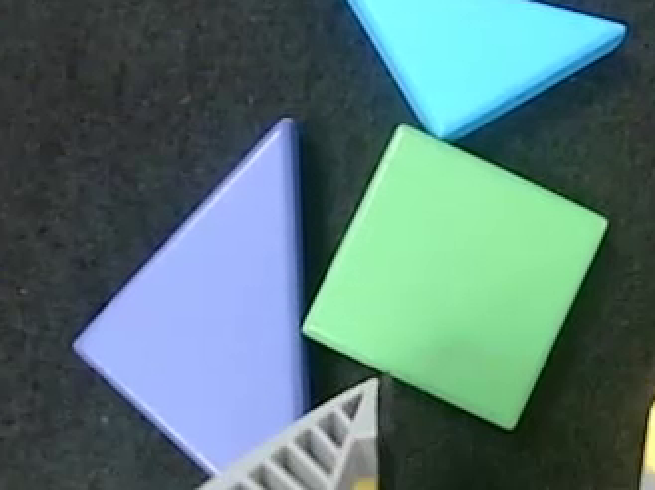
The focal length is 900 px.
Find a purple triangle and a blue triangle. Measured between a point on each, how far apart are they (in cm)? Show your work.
Purple triangle: at (216, 313), depth ≈ 13.2 cm
Blue triangle: at (464, 40), depth ≈ 13.6 cm
Gap across the image ≈ 5.5 cm
Depth gap = 13.6 - 13.2 = 0.4 cm
Straight-line distance = √(gap across the image² + depth gap²) = √(5.5² + 0.4²) = 5.5 cm
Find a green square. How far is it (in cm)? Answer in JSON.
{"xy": [454, 275], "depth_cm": 13.2}
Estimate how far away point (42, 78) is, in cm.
14.6
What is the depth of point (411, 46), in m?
0.136
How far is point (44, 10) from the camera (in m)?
0.147
